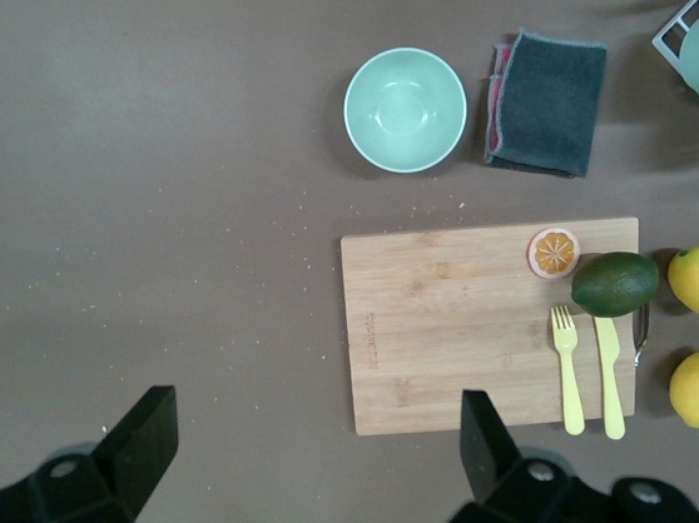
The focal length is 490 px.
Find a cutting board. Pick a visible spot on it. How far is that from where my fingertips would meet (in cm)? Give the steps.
Where the fingertips would meet: at (323, 401), depth ≈ 16.4 cm
Cutting board: at (447, 307), depth ≈ 54.5 cm
Forward = object depth - fingertip depth = 54.5 - 16.4 = 38.1 cm
Right of the fingertips ≈ 11.5 cm
Down from the fingertips ≈ 3.3 cm
Straight-line distance = √(forward² + right² + down²) = √(38.1² + 11.5² + 3.3²) = 39.9 cm
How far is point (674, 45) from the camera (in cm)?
51.0
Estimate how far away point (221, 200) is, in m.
0.543
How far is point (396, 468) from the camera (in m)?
0.592
